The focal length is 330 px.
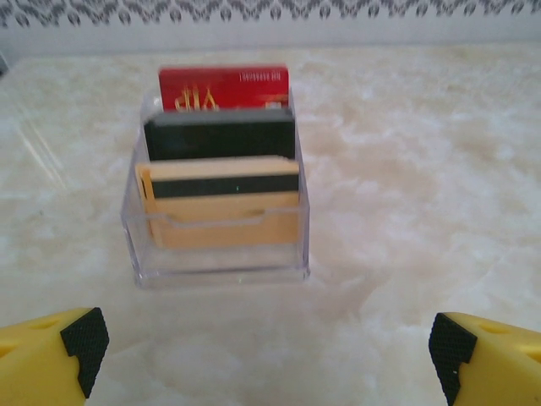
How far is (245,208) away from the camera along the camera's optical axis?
0.665 feet

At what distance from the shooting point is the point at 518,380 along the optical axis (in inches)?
2.48

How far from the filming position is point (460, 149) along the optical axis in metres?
0.29

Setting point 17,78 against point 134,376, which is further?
point 17,78

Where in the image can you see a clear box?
[221, 265]

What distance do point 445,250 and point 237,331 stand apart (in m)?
0.14

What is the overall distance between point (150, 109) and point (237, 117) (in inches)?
6.70

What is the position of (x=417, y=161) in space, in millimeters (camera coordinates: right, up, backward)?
(128, 37, -277)

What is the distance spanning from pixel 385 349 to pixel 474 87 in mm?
322

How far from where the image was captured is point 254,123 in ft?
0.65

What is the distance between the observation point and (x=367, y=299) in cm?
19.5

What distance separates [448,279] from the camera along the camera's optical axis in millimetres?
203

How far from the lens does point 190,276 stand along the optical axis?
20.7 cm

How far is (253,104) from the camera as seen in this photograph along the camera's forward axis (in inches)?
8.90

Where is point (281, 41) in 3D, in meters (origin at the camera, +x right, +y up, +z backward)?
(0.021, 0.210, -0.424)

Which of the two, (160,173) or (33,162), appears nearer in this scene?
(160,173)

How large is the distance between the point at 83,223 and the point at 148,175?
82mm

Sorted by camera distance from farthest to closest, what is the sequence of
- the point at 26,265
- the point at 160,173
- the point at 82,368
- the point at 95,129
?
1. the point at 95,129
2. the point at 26,265
3. the point at 160,173
4. the point at 82,368
